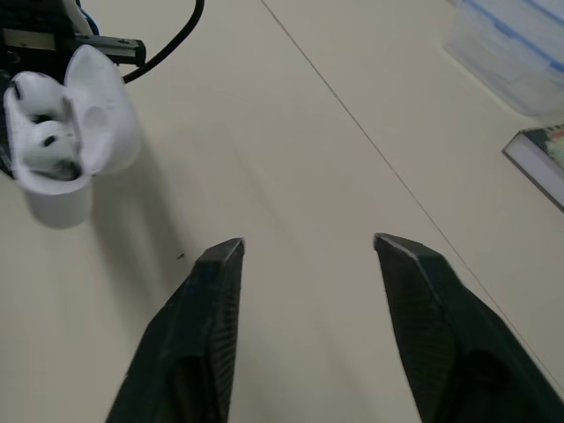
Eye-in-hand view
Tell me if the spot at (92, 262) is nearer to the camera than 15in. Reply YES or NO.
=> YES
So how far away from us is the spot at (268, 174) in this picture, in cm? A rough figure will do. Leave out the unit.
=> 32
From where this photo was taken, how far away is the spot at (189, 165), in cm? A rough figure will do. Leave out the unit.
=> 30
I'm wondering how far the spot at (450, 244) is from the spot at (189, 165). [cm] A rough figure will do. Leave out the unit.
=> 25
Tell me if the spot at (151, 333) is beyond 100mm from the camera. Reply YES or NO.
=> NO
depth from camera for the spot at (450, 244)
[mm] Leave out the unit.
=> 311
